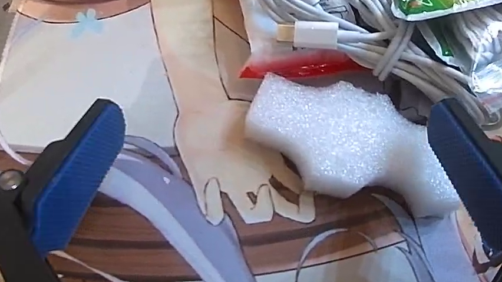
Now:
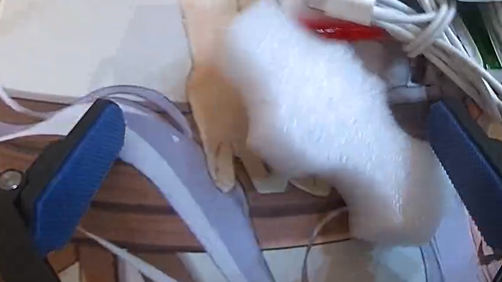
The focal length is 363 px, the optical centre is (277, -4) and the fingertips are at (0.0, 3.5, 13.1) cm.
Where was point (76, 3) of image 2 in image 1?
[68, 64]
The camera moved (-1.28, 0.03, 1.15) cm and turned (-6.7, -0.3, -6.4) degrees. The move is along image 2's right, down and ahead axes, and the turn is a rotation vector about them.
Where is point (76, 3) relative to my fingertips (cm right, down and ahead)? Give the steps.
In image 1: (68, 64)
Lens distortion: too large to triangulate
Depth by eye ≈ 14.1 cm
Right of the camera ≈ -8.8 cm
Down from the camera ≈ 0.3 cm
From the fingertips = (right, down, depth) − fingertips = (-8.8, 0.3, 14.1) − (0.0, 3.5, 13.1) = (-8.8, -3.2, 1.0) cm
Is that point where the fingertips would close? no
